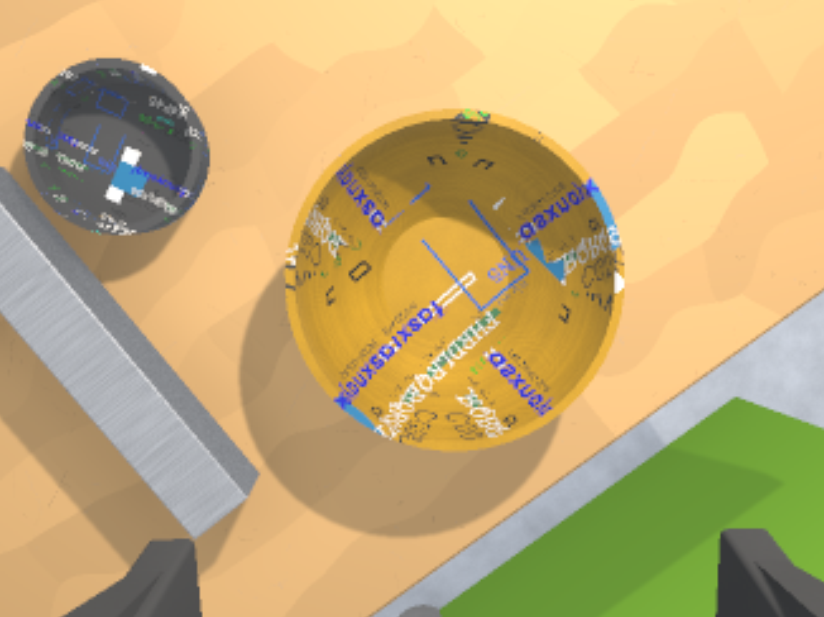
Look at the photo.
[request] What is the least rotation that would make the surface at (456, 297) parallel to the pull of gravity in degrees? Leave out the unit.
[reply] 90
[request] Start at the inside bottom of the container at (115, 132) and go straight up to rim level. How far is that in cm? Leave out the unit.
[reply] 2.7
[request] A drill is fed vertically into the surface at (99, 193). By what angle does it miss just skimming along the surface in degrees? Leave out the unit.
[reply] 90
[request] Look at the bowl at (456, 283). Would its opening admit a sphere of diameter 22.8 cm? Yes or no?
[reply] no
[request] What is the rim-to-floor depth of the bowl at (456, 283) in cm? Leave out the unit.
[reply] 5.3
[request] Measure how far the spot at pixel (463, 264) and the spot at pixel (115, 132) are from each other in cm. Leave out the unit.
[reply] 17.0
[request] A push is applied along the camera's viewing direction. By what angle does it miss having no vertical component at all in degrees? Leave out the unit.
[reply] 86
